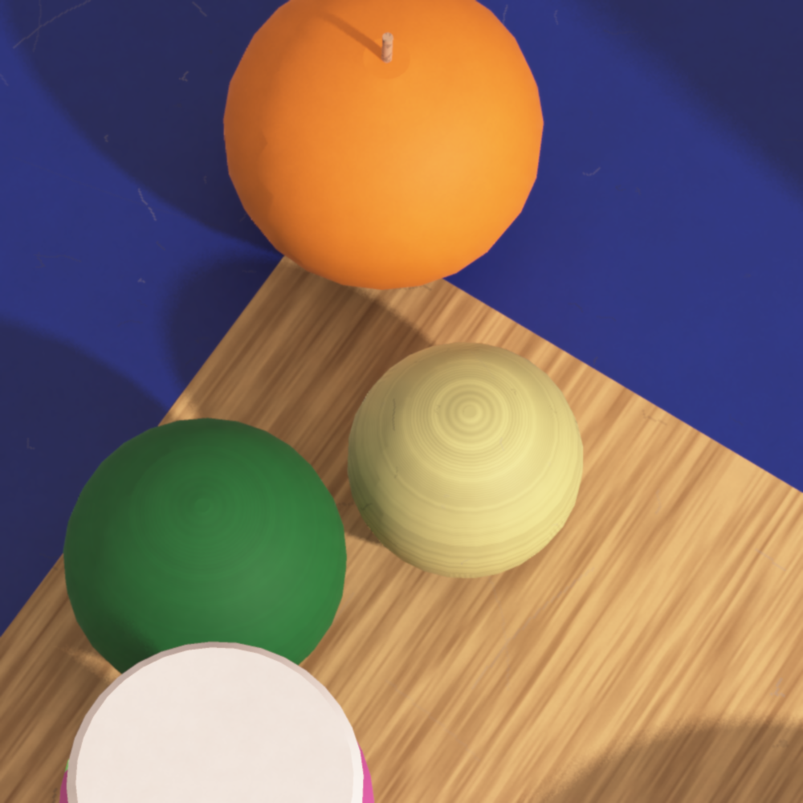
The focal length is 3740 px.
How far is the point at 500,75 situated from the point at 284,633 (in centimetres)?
14.8

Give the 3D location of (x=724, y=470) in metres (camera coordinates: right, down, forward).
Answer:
(0.080, 0.017, 0.931)

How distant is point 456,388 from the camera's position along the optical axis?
87.6 cm

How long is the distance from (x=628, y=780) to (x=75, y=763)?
179 mm

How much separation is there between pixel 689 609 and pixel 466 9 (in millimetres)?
156

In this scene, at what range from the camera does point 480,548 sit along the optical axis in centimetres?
88.0

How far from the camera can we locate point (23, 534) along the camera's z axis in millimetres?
919

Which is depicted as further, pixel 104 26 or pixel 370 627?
pixel 104 26

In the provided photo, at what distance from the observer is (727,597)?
3.009 ft

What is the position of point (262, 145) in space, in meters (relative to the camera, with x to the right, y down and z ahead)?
(-0.033, -0.062, 0.900)

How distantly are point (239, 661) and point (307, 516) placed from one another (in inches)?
3.59

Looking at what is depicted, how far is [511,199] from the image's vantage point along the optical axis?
911mm

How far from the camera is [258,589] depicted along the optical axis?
851 millimetres

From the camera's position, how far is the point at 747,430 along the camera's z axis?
3.069 feet

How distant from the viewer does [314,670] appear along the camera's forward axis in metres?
0.906

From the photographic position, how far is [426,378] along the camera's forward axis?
88.0 cm

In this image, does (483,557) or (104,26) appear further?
(104,26)

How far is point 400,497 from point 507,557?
0.031 metres

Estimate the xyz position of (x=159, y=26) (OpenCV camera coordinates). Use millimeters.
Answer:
(-63, -98, 978)

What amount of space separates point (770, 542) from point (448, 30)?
14.9cm
